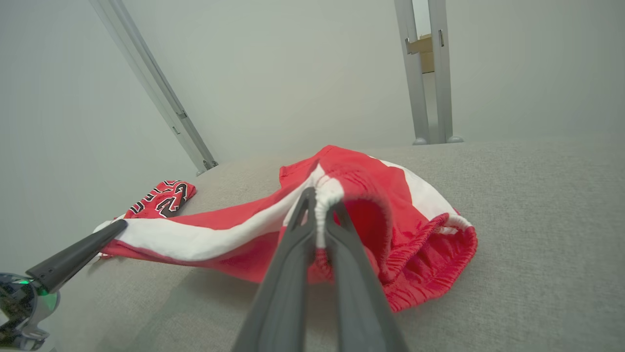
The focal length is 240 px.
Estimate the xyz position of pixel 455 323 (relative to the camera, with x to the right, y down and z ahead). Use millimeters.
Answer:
(101, 105, 165)

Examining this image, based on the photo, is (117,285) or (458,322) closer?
(458,322)

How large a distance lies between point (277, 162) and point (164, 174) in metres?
0.713

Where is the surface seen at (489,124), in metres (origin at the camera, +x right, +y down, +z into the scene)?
(0.433, -0.124, 0.579)

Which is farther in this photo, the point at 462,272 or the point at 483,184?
the point at 483,184

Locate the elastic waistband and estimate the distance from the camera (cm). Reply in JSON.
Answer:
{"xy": [319, 196], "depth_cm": 9.2}

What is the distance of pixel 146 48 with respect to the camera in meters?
0.940

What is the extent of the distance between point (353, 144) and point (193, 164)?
742 mm

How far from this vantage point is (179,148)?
103.9 centimetres

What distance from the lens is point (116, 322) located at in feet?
0.981

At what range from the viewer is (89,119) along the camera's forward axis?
79.8 centimetres

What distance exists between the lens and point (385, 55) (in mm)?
604

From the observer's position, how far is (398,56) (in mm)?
593

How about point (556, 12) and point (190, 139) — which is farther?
point (190, 139)

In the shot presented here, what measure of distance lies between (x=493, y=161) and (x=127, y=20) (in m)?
1.241

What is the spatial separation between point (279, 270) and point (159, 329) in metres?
0.294

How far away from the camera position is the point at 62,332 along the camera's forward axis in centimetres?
33.6

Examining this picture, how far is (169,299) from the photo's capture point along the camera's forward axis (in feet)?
0.953
